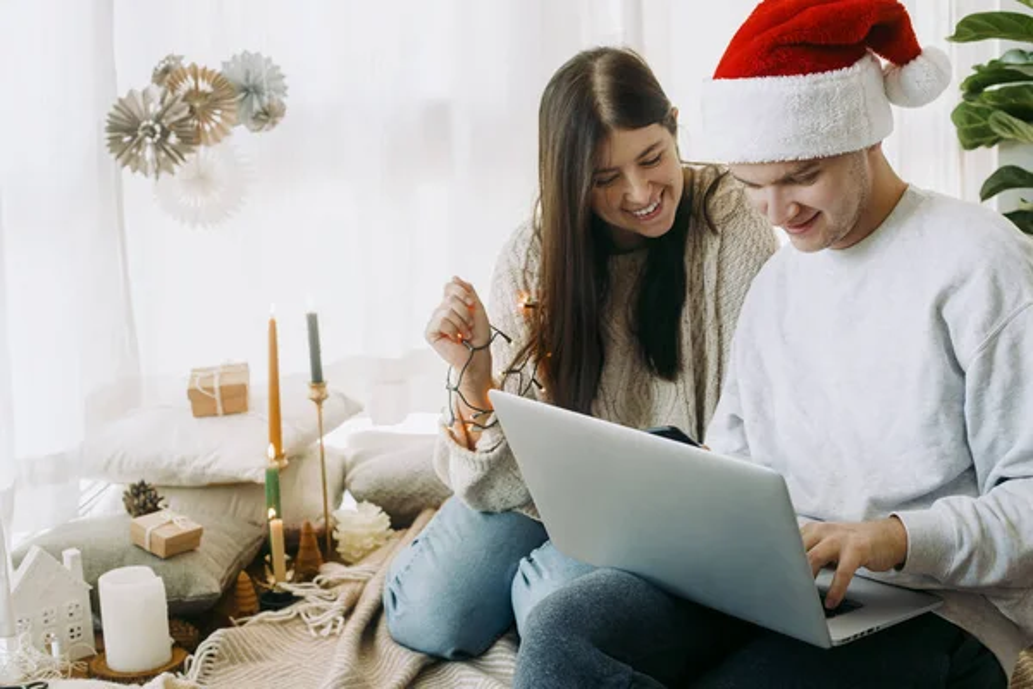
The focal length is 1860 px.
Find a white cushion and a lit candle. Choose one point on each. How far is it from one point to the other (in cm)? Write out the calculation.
White cushion: at (209, 438), depth ~ 271.2 cm
Lit candle: at (274, 391), depth ~ 250.7 cm
Difference in the image plane ~ 14.2 cm
Depth difference = 271.2 - 250.7 = 20.5 cm
Distance = sqrt(difference in the image plane**2 + depth difference**2) = sqrt(14.2**2 + 20.5**2) = 24.9 cm
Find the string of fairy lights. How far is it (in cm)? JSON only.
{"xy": [501, 383], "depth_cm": 240.0}
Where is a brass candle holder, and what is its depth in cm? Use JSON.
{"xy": [322, 457], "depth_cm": 268.8}
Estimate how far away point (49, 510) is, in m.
2.821
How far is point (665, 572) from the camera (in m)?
1.913
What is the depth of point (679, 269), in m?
2.385
